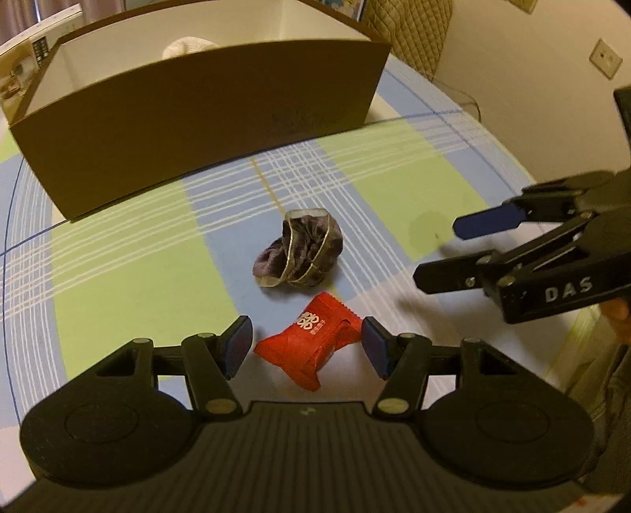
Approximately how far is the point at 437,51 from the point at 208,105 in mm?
967

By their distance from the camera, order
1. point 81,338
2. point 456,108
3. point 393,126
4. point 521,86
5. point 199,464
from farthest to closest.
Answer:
point 521,86
point 456,108
point 393,126
point 81,338
point 199,464

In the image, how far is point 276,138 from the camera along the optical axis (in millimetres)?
279

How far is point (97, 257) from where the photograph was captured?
0.202 m

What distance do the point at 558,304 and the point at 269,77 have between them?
244mm

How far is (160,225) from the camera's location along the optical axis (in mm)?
227

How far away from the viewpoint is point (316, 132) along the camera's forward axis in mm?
301

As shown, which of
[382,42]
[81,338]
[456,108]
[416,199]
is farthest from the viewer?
[456,108]

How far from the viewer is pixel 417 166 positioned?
1.024ft

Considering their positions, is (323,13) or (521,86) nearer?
(323,13)

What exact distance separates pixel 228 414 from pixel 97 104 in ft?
0.689

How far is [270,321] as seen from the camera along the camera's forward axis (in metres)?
0.201

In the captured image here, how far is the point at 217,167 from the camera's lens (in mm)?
268

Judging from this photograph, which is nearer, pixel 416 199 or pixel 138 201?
pixel 138 201

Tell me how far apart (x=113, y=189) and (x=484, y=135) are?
51.0 centimetres

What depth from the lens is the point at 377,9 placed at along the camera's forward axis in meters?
0.562

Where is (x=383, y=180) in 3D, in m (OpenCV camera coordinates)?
(0.075, -0.073, 0.290)

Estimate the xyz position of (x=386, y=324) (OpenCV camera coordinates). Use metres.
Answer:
(0.057, 0.055, 0.212)

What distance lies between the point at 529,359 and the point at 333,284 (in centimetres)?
20.8

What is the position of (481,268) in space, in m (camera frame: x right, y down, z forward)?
(0.081, 0.008, 0.122)

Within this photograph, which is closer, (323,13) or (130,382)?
(130,382)

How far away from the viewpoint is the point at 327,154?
0.297 meters

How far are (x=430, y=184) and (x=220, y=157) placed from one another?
0.223 m
